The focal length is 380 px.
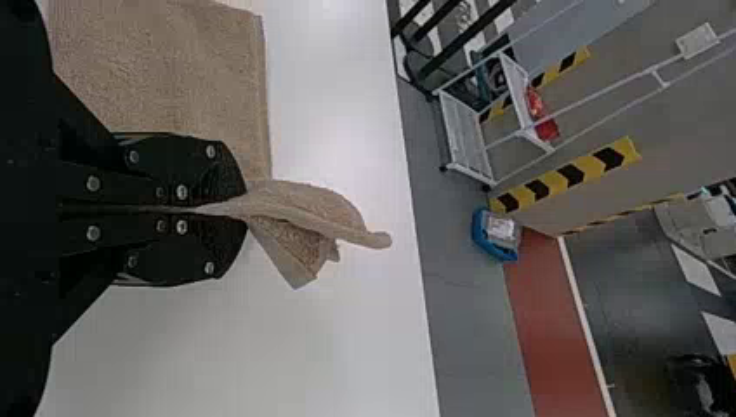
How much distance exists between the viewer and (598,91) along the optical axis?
194.8cm

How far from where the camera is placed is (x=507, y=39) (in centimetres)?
247.3

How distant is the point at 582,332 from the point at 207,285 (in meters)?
2.75

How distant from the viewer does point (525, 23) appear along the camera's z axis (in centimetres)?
236.8

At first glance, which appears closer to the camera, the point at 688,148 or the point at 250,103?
the point at 250,103

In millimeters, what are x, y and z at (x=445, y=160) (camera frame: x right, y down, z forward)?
(410, -265, 2164)

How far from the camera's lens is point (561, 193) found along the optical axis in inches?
83.49

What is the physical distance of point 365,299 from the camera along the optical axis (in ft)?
1.28

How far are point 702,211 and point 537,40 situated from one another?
4808 millimetres

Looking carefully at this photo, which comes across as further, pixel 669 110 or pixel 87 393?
pixel 669 110

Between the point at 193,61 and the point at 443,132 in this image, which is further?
the point at 443,132

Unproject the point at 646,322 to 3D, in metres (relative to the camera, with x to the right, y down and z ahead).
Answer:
(2.488, 1.051, 3.402)

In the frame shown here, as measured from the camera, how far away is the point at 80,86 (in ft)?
0.95

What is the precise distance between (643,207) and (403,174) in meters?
2.43

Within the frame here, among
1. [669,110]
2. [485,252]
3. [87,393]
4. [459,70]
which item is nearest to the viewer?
[87,393]

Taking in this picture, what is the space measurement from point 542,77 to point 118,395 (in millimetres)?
2459

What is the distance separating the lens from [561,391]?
2.04 metres

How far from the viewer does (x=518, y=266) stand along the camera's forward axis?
2.25 metres

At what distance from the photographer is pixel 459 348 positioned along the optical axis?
163.3 cm

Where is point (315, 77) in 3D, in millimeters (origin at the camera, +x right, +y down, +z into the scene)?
(-75, -165, 479)

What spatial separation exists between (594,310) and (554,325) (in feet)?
2.38

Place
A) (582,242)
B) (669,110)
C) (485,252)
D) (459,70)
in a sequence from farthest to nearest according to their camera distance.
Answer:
(582,242), (459,70), (485,252), (669,110)

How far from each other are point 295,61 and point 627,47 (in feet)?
6.74
